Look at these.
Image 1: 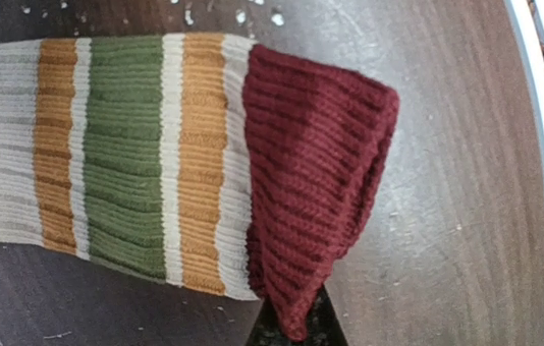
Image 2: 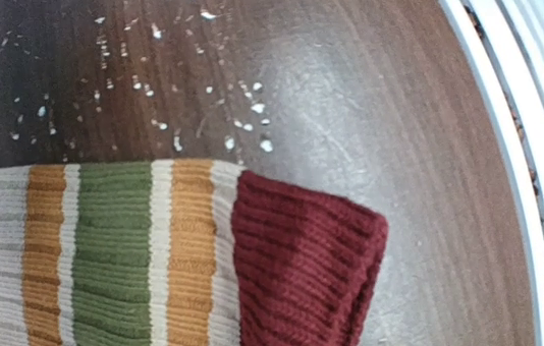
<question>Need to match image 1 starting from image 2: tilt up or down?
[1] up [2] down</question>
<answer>[2] down</answer>
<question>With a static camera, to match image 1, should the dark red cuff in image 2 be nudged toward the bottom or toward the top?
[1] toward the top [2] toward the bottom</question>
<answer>[1] toward the top</answer>
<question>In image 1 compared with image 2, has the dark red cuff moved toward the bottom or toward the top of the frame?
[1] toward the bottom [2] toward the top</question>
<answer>[2] toward the top</answer>
